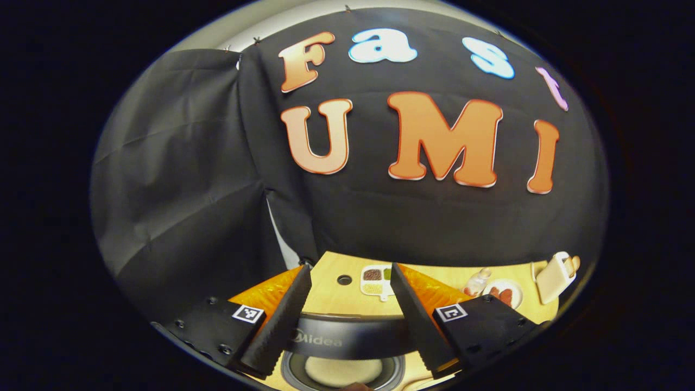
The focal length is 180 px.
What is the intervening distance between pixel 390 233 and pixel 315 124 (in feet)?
1.840

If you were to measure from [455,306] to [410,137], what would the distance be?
500 mm

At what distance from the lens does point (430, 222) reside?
55.0cm

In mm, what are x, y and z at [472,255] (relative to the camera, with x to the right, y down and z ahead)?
(519, 270, 550)

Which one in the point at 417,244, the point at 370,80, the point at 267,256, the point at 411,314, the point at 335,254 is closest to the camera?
the point at 411,314

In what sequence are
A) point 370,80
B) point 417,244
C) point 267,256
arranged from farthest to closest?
point 267,256 > point 417,244 > point 370,80

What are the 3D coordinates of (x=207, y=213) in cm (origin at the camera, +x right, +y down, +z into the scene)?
(-57.4, 6.8, 54.1)

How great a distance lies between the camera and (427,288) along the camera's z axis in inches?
3.75

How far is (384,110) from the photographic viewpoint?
18.22 inches

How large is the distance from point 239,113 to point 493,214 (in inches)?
49.34

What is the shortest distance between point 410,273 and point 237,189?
32.76 inches

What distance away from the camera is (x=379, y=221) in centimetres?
64.3

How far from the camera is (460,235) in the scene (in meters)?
0.523

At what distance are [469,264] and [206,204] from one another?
1.159 m

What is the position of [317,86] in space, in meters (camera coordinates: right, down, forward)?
(-0.114, -0.478, 0.520)

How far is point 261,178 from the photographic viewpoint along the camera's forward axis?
2.838 feet

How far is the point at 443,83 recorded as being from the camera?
0.341 metres

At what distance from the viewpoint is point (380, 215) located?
63.0 centimetres

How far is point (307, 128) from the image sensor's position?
0.624 meters

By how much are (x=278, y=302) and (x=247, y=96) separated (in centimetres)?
102.1

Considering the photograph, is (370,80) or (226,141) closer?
(370,80)

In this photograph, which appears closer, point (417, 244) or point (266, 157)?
point (417, 244)
